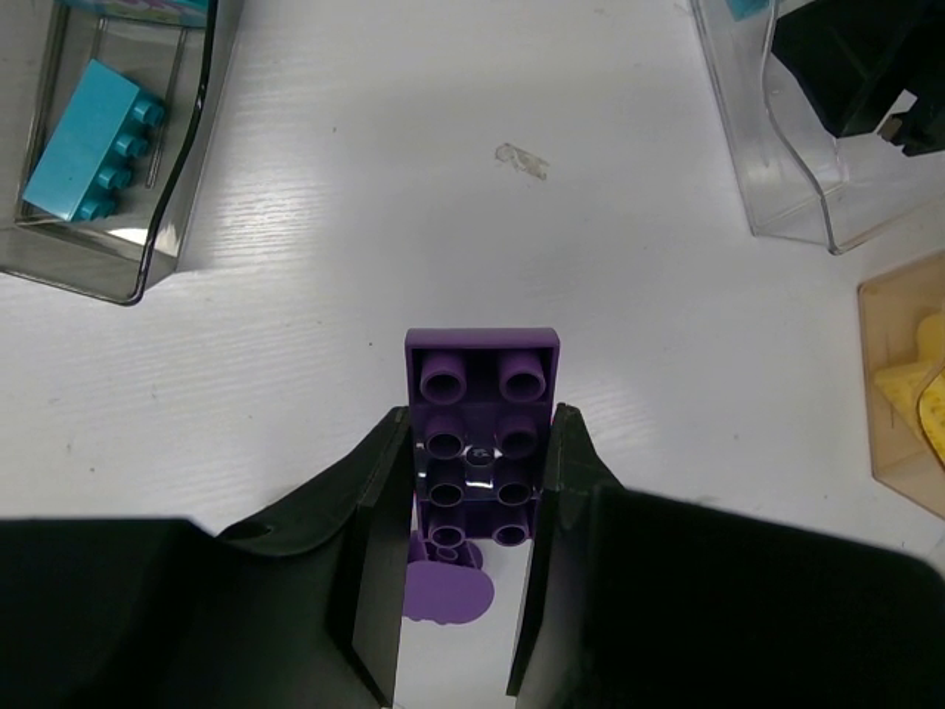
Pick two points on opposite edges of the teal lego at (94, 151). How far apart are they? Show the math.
Real size ~ 6.3 cm
Edge pixels: (60, 218), (131, 81)
Size in pixels = sqrt((131 - 60)**2 + (218 - 81)**2) = 154 px
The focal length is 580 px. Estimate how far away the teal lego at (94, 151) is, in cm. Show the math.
Depth = focal length * real size / size in pixels = 580 * 6.3 / 154 = 23.7 cm
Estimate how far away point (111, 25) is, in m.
0.25
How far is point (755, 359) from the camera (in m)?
0.37
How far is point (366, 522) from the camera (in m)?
0.08
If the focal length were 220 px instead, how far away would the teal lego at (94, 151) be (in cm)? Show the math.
Depth = focal length * real size / size in pixels = 220 * 6.3 / 154 = 9.0 cm
